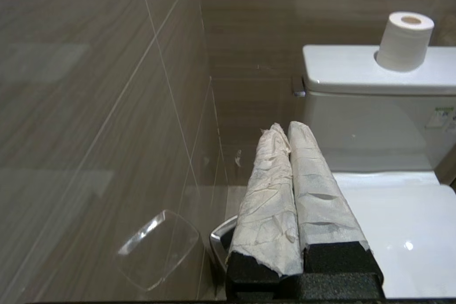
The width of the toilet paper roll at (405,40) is 102 millimetres.
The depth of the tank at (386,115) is 667 millimetres.
